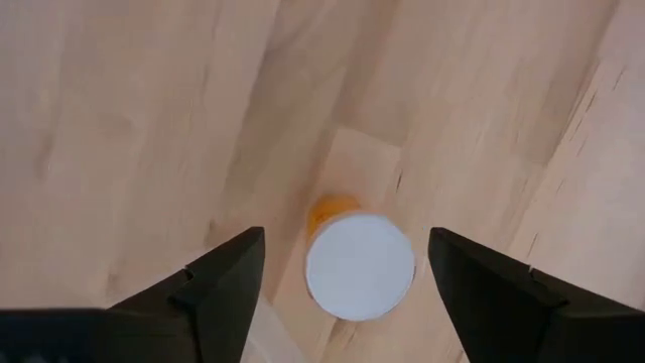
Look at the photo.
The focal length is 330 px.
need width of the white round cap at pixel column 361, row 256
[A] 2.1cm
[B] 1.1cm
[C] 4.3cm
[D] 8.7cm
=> [C]
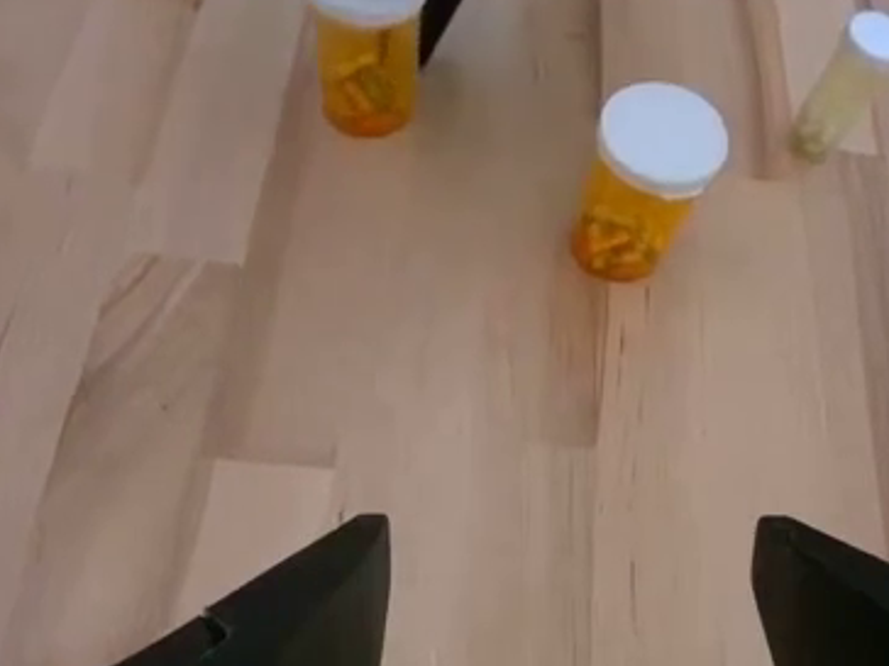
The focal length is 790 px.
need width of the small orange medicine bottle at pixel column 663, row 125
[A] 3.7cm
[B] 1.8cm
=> [A]
